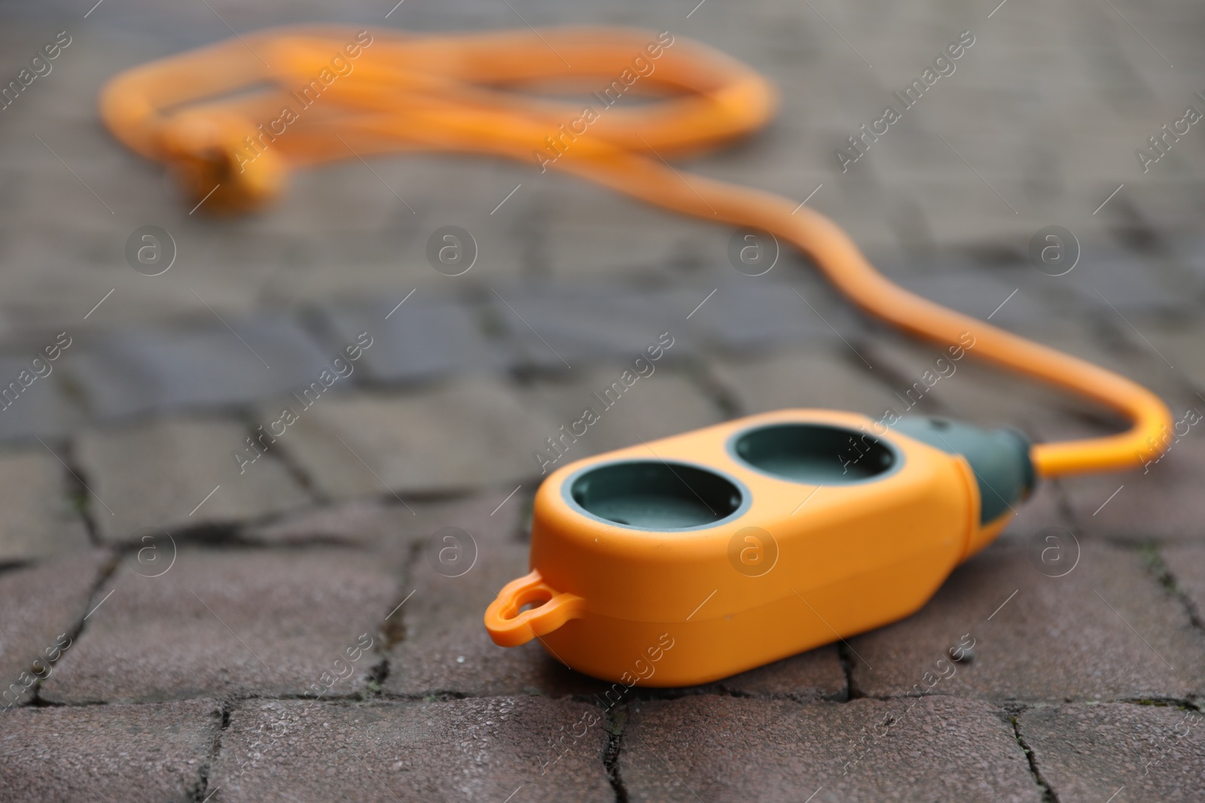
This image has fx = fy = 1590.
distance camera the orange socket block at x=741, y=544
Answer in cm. 40.9 centimeters
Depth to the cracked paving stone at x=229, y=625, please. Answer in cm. 46.4 centimeters
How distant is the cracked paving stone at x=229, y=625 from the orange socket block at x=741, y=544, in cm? 15.7 centimeters
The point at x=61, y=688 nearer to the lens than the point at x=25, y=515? yes
